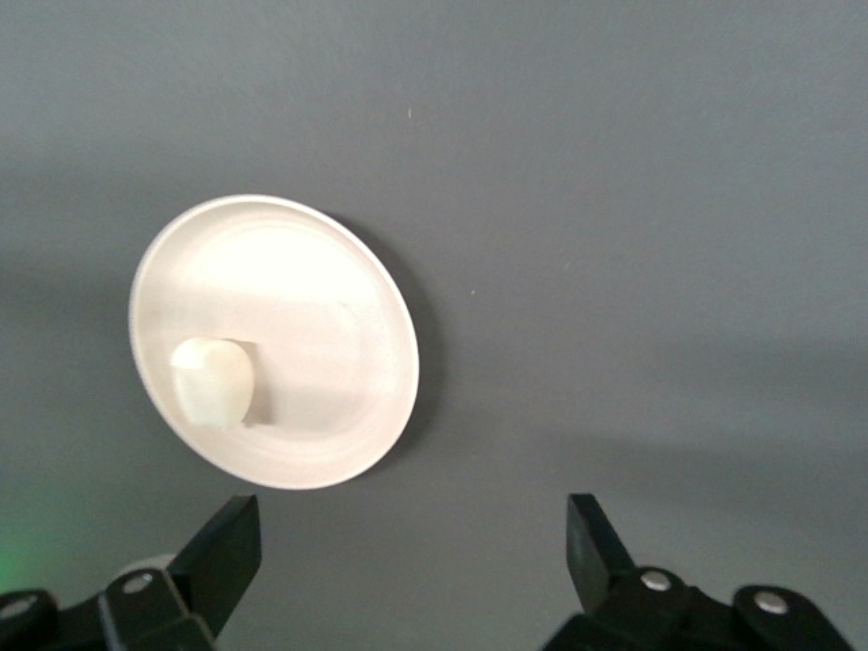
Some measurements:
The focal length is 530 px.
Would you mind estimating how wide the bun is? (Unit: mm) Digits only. 51
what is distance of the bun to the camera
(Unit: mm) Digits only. 347
